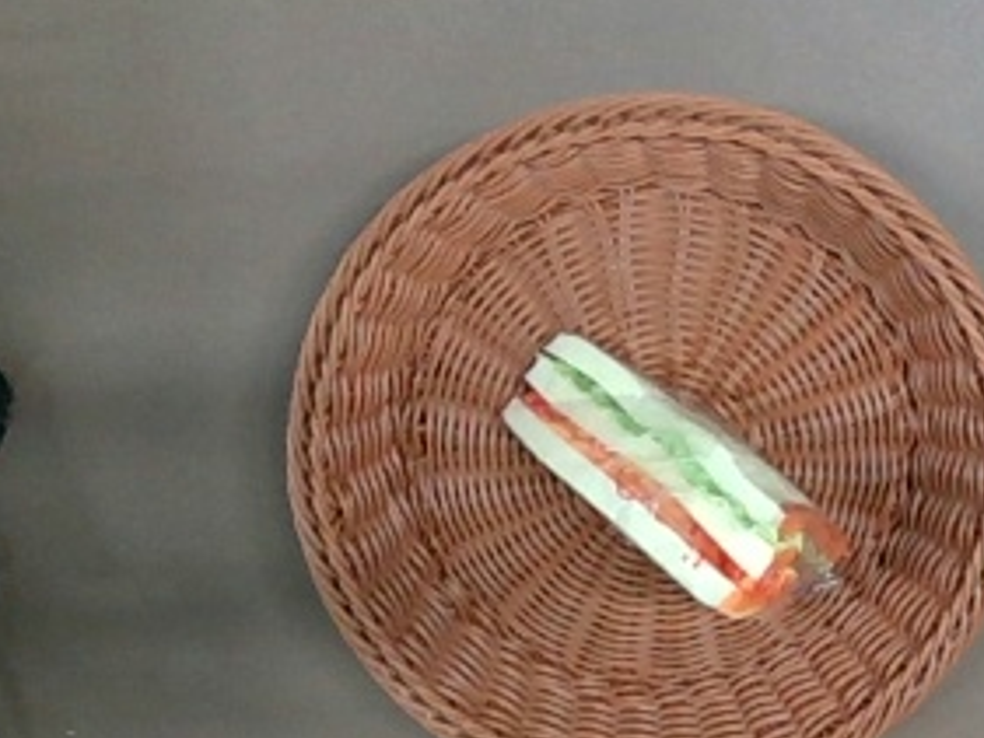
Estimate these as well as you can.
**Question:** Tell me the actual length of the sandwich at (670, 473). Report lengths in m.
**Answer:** 0.139 meters.

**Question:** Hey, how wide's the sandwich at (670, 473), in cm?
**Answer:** 5.2 centimeters.

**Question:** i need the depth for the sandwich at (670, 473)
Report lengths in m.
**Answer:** 0.502 meters.

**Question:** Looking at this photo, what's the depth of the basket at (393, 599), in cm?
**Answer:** 57.6 centimeters.

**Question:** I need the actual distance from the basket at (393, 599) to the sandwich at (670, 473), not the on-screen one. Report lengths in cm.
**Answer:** 14.8 centimeters.

